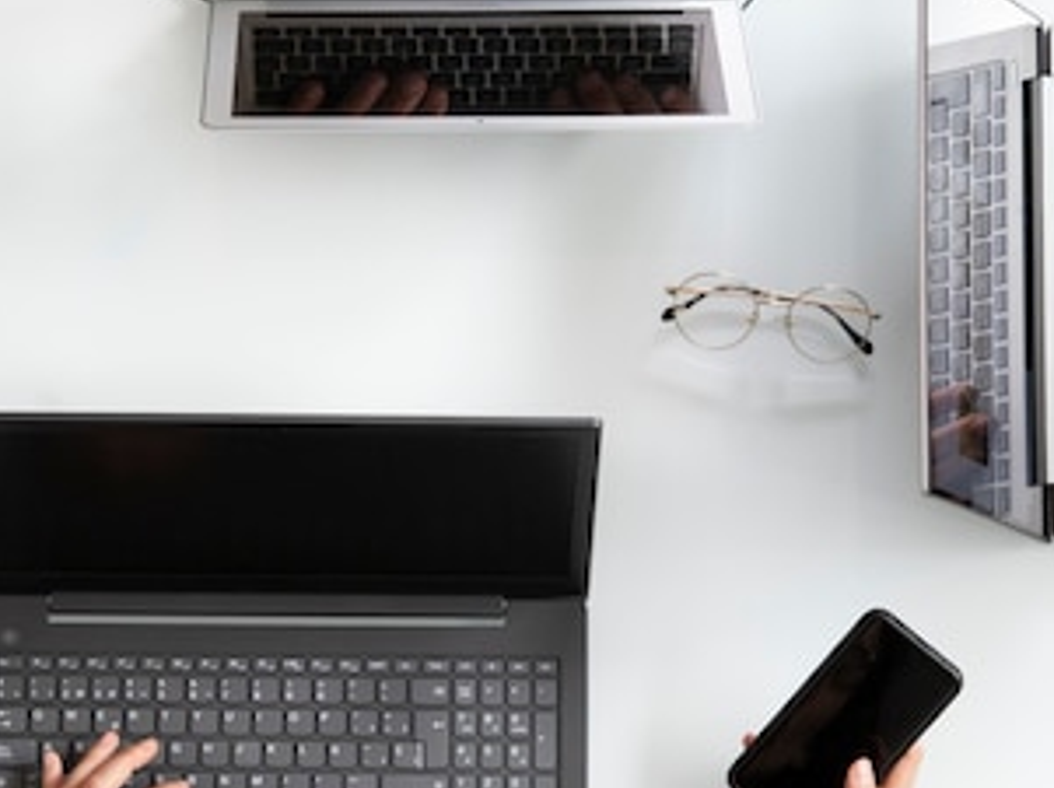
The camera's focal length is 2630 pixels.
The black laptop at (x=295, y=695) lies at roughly 153 cm from the camera.
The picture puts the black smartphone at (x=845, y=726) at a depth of 149 cm.
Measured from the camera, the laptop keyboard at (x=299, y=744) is 153 cm away.
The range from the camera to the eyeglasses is 157 cm.
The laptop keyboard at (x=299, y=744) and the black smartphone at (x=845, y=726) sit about 31 cm from each other.
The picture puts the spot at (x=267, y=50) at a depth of 152 cm.
